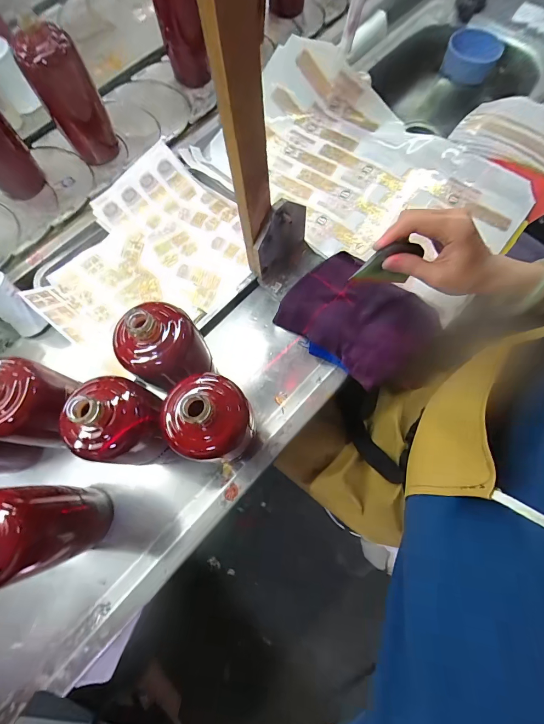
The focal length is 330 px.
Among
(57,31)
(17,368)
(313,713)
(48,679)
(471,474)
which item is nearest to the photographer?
(471,474)

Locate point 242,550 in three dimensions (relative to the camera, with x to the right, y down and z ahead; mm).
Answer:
(-92, 589, 1033)

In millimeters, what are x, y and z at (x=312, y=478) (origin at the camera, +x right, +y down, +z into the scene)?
(67, 195, 552)

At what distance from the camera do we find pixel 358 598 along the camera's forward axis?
99.4 centimetres

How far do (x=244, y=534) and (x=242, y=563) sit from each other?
0.267ft

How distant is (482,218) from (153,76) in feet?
2.214

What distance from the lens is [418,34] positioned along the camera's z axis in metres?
0.792

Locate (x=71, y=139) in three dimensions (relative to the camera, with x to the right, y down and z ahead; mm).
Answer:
(-331, -368, 546)

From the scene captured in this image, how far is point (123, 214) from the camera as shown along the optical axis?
547 millimetres

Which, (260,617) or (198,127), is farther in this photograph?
(260,617)

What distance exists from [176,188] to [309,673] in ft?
3.992

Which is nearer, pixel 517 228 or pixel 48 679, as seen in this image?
pixel 48 679

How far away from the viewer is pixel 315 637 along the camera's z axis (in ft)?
3.099

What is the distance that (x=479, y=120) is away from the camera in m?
0.639

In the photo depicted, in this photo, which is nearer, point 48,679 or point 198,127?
point 48,679

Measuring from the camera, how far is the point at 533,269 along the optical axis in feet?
1.173

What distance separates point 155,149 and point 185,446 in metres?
0.522

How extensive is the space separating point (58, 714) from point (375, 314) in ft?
1.775

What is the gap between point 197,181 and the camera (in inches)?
22.82

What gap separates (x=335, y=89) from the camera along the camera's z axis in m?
0.608

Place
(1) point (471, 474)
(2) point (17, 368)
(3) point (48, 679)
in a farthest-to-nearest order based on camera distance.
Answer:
(3) point (48, 679) > (2) point (17, 368) > (1) point (471, 474)

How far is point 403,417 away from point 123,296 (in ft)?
1.516

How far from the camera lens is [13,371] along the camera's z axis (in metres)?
0.324
